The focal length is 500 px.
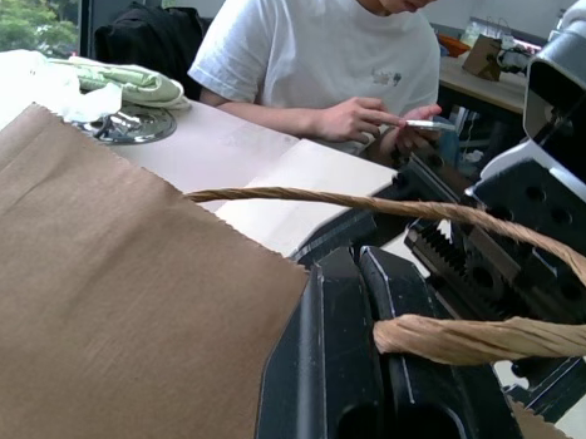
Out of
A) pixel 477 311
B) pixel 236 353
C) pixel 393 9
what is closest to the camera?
pixel 236 353

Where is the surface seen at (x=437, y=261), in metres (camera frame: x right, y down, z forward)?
(0.044, 0.013, 0.150)

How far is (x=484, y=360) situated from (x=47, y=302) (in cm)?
9.1

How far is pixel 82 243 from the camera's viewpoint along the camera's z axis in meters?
0.118

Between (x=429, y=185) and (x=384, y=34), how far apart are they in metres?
0.818

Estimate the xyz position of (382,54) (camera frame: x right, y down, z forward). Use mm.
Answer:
(164, -301, 908)

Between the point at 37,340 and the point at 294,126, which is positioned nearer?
the point at 37,340

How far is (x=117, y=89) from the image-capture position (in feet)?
1.901

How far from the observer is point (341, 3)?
0.868 meters

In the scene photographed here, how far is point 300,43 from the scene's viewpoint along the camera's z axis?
88.0cm

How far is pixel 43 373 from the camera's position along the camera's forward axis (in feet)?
0.326

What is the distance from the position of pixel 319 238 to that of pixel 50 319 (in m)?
0.079

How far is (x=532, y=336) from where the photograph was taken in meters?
0.061

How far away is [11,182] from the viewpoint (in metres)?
0.127

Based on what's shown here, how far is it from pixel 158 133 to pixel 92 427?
22.32 inches

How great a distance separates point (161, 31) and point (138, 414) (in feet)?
2.890

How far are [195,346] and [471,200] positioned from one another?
8.5 cm

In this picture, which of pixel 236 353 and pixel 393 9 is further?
pixel 393 9

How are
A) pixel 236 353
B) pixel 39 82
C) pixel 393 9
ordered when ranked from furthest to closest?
pixel 393 9 → pixel 39 82 → pixel 236 353

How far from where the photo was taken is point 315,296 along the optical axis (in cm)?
7.2

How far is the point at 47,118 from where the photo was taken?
5.29 inches

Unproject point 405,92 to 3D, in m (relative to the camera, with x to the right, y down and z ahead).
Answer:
(0.215, -0.241, 0.937)

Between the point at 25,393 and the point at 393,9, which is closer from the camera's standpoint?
the point at 25,393
